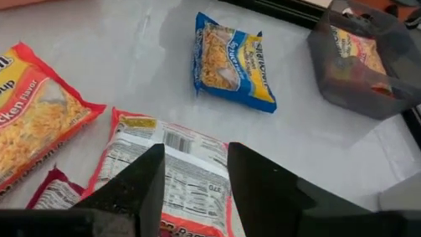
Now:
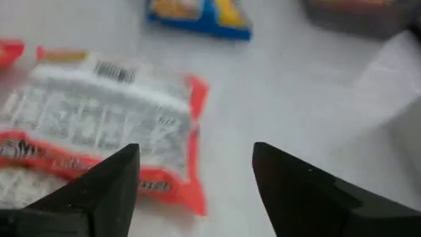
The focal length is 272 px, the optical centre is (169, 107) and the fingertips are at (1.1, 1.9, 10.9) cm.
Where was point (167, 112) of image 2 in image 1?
[215, 180]
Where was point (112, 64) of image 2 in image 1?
[174, 132]
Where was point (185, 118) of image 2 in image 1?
[226, 185]
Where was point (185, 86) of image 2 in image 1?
[226, 155]
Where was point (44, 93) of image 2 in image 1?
[129, 156]
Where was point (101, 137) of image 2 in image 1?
[170, 199]
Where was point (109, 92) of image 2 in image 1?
[174, 159]
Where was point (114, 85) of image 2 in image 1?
[177, 153]
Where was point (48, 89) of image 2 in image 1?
[131, 153]
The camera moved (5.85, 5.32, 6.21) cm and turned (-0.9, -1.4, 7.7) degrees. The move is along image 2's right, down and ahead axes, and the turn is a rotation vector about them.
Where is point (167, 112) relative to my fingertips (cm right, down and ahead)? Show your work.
Match in image 1: (215, 180)
Lens distortion: small
Corrected for the turn = (215, 180) rotated by (0.9, 1.4, -7.7) degrees = (231, 169)
Parallax in x = 231 − 167 = 64 px
Pixels from centre = 231 − 169 = 62 px
Depth = (focal length × move right − pixels from centre × move ahead) ÷ parallax = (272 × 5.85 − 62 × 6.21) ÷ 64 = (1591.2 − 385.02) ÷ 64 = 1206.18 ÷ 64 = 18.8 cm
Right of the camera = (x − centre x) × depth ÷ focal length = (167 − 169) × 18.8 ÷ 272 = -0.1 cm
Down from the camera = (y − centre y) × depth ÷ focal length = (112 − 107) × 18.8 ÷ 272 = 0.3 cm
Offset = (right, down, depth) − fingertips = (-0.1, 0.3, 18.8) − (1.1, 1.9, 10.9) = (-1.2, -1.6, 7.9) cm
Is that point where the fingertips would close? no
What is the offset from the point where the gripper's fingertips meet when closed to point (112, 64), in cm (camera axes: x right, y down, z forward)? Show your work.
Match in image 1: (174, 132)
Lens distortion: small
Corrected for the turn = (174, 132) rotated by (0.9, 1.4, -7.7) degrees = (184, 126)
Parallax in x = 184 − 112 = 72 px
Pixels from centre = 184 − 169 = 15 px
Depth = (focal length × move right − pixels from centre × move ahead) ÷ parallax = (272 × 5.85 − 15 × 6.21) ÷ 72 = (1591.2 − 93.15) ÷ 72 = 1498.05 ÷ 72 = 20.8 cm
Right of the camera = (x − centre x) × depth ÷ focal length = (112 − 169) × 20.8 ÷ 272 = -4.4 cm
Down from the camera = (y − centre y) × depth ÷ focal length = (64 − 107) × 20.8 ÷ 272 = -3.3 cm
Offset = (right, down, depth) − fingertips = (-4.4, -3.3, 20.8) − (1.1, 1.9, 10.9) = (-5.5, -5.2, 9.9) cm
Is that point where the fingertips would close? no
